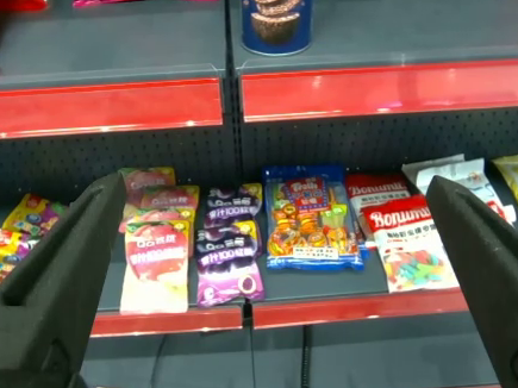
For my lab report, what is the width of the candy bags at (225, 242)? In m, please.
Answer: 0.101 metres
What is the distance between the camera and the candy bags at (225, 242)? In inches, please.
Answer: 28.8 inches
